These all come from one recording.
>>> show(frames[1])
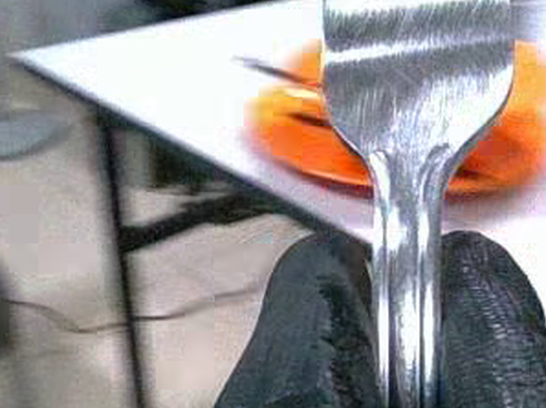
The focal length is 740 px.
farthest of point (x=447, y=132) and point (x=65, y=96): Point (x=65, y=96)
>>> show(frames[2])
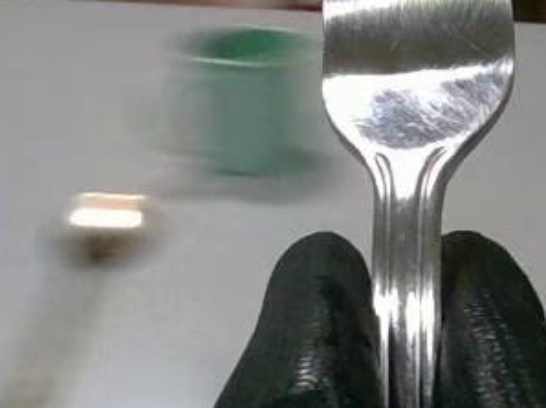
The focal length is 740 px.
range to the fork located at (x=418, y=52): 11 centimetres
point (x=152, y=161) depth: 50 centimetres
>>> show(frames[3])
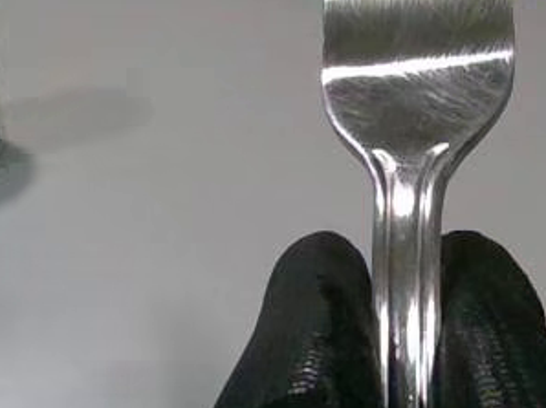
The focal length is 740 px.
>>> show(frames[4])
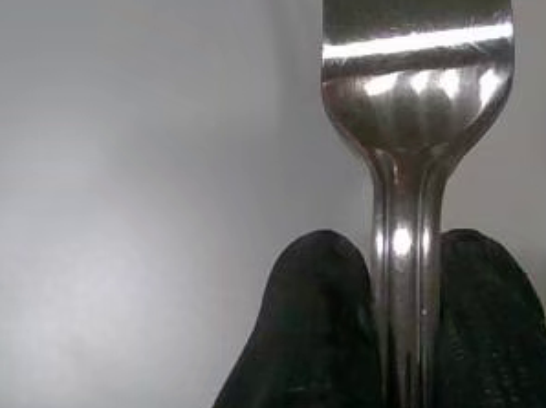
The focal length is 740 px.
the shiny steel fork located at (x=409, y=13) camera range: 10 centimetres
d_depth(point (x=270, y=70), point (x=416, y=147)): 6 centimetres
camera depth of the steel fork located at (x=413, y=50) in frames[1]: 11 centimetres
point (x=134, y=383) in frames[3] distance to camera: 28 centimetres
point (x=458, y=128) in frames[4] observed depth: 10 centimetres
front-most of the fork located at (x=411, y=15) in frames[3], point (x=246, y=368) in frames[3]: Point (x=246, y=368) in frames[3]
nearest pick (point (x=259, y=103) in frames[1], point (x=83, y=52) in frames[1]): Point (x=259, y=103) in frames[1]
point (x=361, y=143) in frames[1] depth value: 10 centimetres
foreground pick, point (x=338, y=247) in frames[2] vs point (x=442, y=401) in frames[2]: Point (x=442, y=401) in frames[2]
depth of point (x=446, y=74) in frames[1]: 11 centimetres
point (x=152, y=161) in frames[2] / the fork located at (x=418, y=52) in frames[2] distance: 40 centimetres
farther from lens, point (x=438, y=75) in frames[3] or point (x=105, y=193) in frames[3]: Point (x=105, y=193) in frames[3]
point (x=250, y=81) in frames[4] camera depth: 16 centimetres
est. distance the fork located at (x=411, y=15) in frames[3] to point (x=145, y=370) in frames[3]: 21 centimetres
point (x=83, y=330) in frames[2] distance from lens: 35 centimetres
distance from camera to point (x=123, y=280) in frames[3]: 33 centimetres
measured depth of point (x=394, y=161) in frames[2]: 10 centimetres
